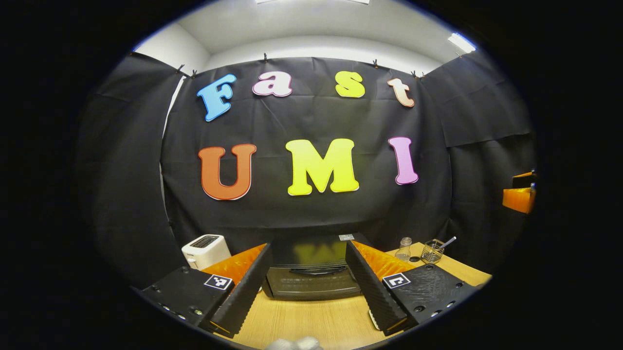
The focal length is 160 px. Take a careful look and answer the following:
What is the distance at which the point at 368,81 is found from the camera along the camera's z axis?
726 millimetres

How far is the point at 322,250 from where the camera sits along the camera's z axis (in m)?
0.372

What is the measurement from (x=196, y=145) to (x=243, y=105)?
326 millimetres

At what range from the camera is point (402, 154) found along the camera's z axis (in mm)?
675

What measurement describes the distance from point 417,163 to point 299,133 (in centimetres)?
63.1

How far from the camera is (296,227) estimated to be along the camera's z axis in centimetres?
62.5

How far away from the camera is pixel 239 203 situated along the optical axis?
2.014 feet

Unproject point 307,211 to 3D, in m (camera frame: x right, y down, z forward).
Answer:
(-0.010, 0.157, 0.637)

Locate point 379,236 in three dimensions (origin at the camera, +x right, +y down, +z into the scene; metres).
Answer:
(0.335, 0.317, 0.646)

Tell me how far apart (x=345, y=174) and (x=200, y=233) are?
77.2 cm

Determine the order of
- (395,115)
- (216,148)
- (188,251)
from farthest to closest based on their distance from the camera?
(395,115)
(216,148)
(188,251)

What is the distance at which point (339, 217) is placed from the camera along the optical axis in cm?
64.0

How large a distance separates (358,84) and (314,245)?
0.947 m

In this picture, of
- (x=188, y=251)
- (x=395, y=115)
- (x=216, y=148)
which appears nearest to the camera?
(x=188, y=251)

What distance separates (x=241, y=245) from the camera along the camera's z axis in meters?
0.598

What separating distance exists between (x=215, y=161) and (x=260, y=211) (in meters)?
0.337

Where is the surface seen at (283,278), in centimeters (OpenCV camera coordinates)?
(-6.3, 26.9, 29.5)

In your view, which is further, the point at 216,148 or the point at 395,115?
the point at 395,115

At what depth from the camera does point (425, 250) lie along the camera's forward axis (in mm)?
406

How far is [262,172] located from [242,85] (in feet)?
1.940

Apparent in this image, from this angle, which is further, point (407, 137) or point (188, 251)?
point (407, 137)

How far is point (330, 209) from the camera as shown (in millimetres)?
643
